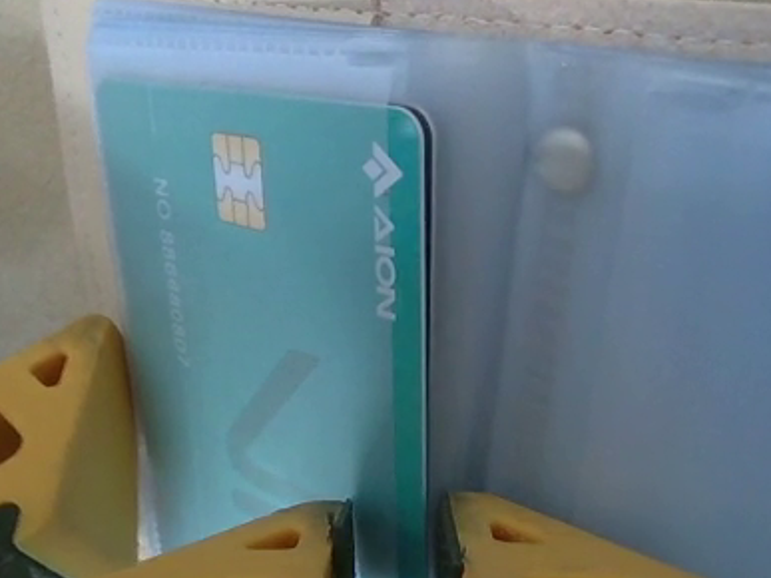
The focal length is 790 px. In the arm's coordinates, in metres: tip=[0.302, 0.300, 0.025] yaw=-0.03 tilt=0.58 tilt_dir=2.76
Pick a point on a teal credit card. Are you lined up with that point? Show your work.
Teal credit card: pixel (267, 293)
Spot straight below the gripper: (404, 524)
Offset right in the picture ≈ -0.019 m
Offset up in the picture ≈ 0.026 m
Picture right, in the arm's axes = (cos(yaw), sin(yaw)) = (cos(-0.03), sin(-0.03)) = (1.000, -0.030)
Picture up, in the arm's axes = (-sin(yaw), cos(yaw)) = (0.030, 1.000)
Move = offset right · picture right + offset up · picture up = -0.019 · (1.000, -0.030) + 0.026 · (0.030, 1.000) = (-0.018, 0.027) m
Target = tip + move = (0.302, 0.300) + (-0.018, 0.027) = (0.284, 0.327) m
Length of the move = √((-0.018)² + 0.027²) = 0.032 m
Lined up (within 0.02 m)? 0.032 ≥ 0.02, so no
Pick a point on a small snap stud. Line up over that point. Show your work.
Small snap stud: pixel (564, 158)
Spot straight below the gripper: (404, 524)
Offset right in the picture ≈ 0.015 m
Offset up in the picture ≈ 0.044 m
Picture right, in the arm's axes = (cos(yaw), sin(yaw)) = (cos(-0.03), sin(-0.03)) = (1.000, -0.030)
Picture up, in the arm's axes = (-sin(yaw), cos(yaw)) = (0.030, 1.000)
Move = offset right · picture right + offset up · picture up = 0.015 · (1.000, -0.030) + 0.044 · (0.030, 1.000) = (0.016, 0.044) m
Target = tip + move = (0.302, 0.300) + (0.016, 0.044) = (0.318, 0.344) m
Length of the move = √(0.016² + 0.044²) = 0.047 m
Lined up already (within 0.02 m)? 0.047 ≥ 0.02, so no
